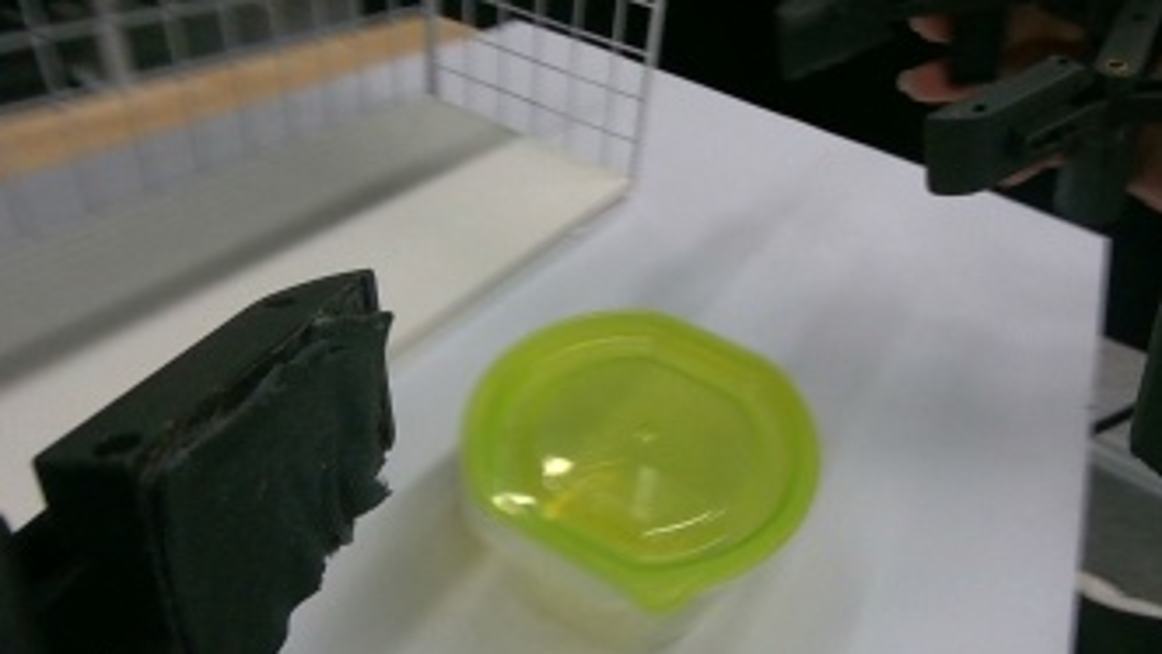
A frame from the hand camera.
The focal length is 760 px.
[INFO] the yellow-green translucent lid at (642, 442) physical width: 3.9 inches.
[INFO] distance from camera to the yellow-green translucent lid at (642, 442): 9.2 inches.
